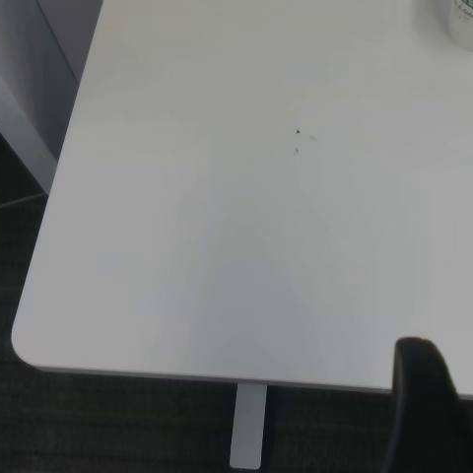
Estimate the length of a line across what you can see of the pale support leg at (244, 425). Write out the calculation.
Physical span ≈ 6.5 cm
Edges: (233, 425), (263, 427)
Apparent span = √((263 - 233)² + (427 - 425)²) = 30 px
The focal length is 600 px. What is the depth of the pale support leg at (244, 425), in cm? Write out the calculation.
Distance from the camera = focal length · physical span / apparent span = 600 · 6.5 / 30 = 130.0 cm
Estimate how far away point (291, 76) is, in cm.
60.6
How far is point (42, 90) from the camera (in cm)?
64.8
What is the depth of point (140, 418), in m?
1.345
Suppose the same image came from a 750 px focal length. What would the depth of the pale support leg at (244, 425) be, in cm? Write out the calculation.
Distance from the camera = focal length · physical span / apparent span = 750 · 6.5 / 30 = 162.5 cm
